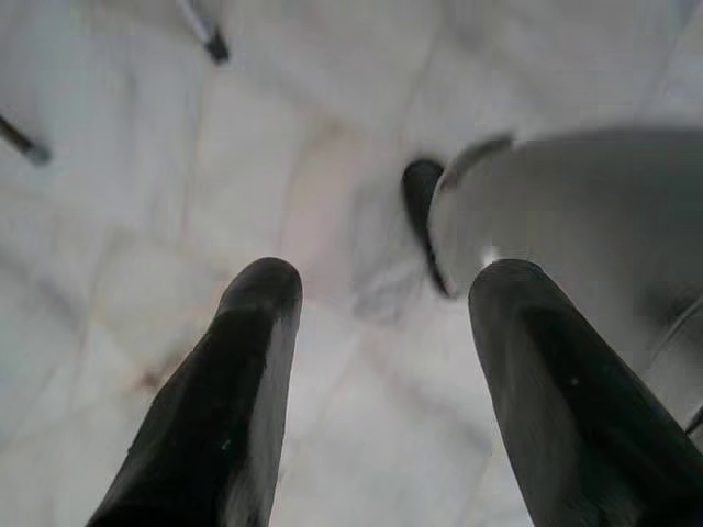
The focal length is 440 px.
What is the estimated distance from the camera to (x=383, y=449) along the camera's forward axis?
655mm

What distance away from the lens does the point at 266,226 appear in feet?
2.003

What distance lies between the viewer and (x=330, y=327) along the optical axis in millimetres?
630

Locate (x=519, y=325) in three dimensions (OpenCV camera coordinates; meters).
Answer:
(0.028, 0.011, 0.076)

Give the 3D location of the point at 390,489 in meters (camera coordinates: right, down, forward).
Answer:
(0.051, 0.349, 0.664)

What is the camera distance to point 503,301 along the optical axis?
85 mm

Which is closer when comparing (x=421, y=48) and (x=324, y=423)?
(x=421, y=48)

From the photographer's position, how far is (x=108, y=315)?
653mm

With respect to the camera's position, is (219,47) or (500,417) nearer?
(500,417)

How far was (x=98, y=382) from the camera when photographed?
676 millimetres

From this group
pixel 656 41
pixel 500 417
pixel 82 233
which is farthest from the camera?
pixel 82 233

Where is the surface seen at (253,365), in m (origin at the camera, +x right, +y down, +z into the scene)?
(-0.015, 0.015, 0.064)

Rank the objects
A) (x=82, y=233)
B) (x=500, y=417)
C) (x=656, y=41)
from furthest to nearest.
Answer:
1. (x=82, y=233)
2. (x=656, y=41)
3. (x=500, y=417)

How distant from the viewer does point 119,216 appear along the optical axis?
62.3 centimetres

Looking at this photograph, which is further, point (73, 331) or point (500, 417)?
point (73, 331)

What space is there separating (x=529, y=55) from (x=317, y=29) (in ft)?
0.880

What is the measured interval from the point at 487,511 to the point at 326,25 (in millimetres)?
726

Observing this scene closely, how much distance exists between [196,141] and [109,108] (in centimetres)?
12.8

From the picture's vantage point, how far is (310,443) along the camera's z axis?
2.170 ft

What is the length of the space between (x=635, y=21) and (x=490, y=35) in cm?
17.1

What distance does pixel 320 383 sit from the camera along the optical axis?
25.39 inches

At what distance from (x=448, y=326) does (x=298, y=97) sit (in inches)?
14.61

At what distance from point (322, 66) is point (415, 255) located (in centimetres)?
27.6
